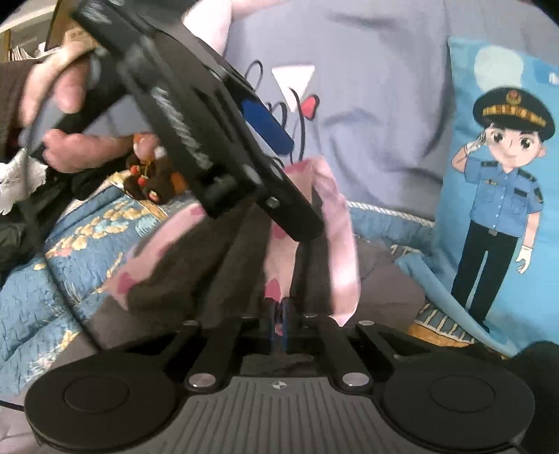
Operator: Give the depth of the surface at (376, 263) relative to the camera.
Robot: 9.2 inches
Operator: Looking at this photo, what's the depth of the surface at (305, 82)?
Robot: 16.3 inches
Operator: Estimate how far from the lens the surface at (395, 303) is.
Robot: 7.9 inches
Operator: Could you check which is nearer to the camera, the surface at (490, 253) or the surface at (252, 183)?
Robot: the surface at (252, 183)
Operator: I need to know: is the surface at (449, 115) nearer the camera than the surface at (139, 232) is?
Robot: yes
